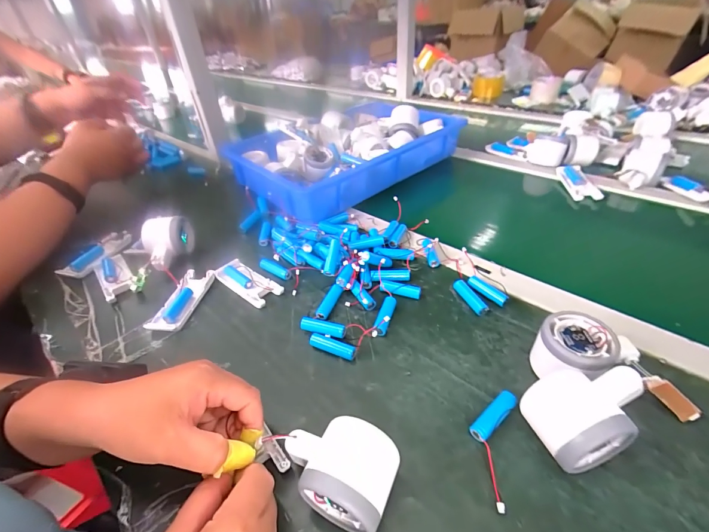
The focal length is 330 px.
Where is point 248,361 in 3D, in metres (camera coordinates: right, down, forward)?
(-0.113, 0.103, 0.357)

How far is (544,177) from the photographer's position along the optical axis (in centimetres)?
63.3

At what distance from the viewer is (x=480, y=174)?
2.241 feet

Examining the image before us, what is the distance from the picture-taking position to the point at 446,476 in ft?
0.854

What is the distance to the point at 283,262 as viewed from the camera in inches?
18.61

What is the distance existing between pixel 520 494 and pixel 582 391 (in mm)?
90

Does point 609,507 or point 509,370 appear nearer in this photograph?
point 609,507

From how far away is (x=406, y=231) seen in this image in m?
0.503

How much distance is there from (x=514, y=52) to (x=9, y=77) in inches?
102.20

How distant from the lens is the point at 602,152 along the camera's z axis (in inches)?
25.92

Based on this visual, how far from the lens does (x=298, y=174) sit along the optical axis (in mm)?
629

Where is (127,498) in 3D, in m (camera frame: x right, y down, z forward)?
(-0.178, 0.182, 0.260)

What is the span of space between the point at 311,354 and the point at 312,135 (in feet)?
1.578

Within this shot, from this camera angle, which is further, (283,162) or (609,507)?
(283,162)

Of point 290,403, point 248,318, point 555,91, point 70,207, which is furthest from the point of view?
point 555,91

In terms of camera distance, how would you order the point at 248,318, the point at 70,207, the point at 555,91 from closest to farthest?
the point at 248,318 < the point at 70,207 < the point at 555,91

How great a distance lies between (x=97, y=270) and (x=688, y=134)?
3.838 ft

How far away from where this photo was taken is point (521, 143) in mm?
716

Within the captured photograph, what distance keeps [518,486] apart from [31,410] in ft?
1.172

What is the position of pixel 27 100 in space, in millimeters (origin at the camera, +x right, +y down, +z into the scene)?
(-660, -335, 672)

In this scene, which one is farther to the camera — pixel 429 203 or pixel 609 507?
pixel 429 203

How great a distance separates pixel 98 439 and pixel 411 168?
0.581m

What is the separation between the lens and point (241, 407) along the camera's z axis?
25.3 centimetres
